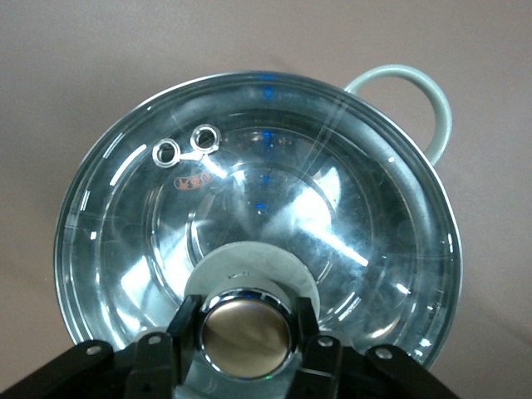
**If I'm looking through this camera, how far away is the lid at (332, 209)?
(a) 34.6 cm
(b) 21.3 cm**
(b) 21.3 cm

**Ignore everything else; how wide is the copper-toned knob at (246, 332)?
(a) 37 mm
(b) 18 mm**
(a) 37 mm

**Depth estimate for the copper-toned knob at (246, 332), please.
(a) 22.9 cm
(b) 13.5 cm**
(b) 13.5 cm

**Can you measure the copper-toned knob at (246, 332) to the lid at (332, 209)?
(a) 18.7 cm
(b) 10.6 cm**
(b) 10.6 cm

